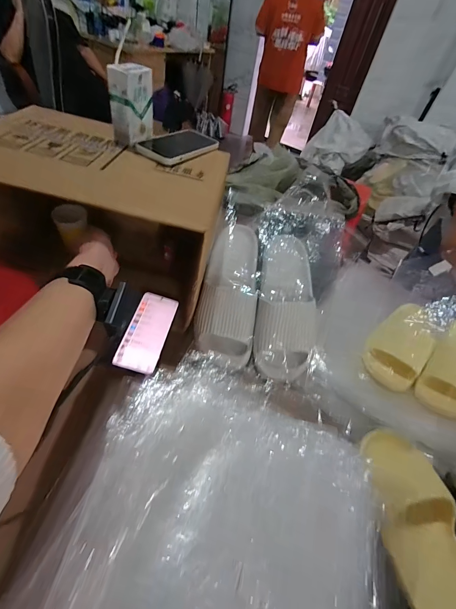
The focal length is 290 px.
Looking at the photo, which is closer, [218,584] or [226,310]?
[218,584]

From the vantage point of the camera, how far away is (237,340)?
53.4cm

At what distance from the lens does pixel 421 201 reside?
2.080 metres

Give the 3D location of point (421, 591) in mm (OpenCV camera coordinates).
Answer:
(231, 343, 344)

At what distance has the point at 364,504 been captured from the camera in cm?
37.4

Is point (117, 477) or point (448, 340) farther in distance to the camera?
point (448, 340)

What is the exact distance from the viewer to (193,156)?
537mm

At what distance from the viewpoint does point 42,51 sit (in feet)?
4.768

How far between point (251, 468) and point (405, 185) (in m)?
2.588

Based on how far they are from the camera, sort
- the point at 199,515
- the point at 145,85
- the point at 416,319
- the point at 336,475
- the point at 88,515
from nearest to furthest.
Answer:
the point at 88,515 < the point at 199,515 < the point at 336,475 < the point at 145,85 < the point at 416,319

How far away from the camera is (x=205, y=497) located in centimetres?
35.5

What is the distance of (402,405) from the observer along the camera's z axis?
52.4 cm

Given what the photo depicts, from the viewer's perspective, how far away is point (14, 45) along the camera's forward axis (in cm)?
184.5

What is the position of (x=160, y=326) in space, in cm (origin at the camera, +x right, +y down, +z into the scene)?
(-12.9, 4.2, 54.4)

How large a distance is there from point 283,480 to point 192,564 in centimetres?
14.0

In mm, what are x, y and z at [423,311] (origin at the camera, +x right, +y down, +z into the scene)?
(371, 13, 545)

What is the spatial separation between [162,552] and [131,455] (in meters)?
0.106

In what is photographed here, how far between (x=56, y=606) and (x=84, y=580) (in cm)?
2.5

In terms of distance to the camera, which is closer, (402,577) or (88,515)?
(88,515)

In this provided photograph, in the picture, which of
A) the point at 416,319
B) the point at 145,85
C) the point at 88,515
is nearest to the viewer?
the point at 88,515

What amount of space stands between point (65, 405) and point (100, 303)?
20.1 cm

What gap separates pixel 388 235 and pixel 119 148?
2093mm

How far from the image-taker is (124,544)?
0.309 m
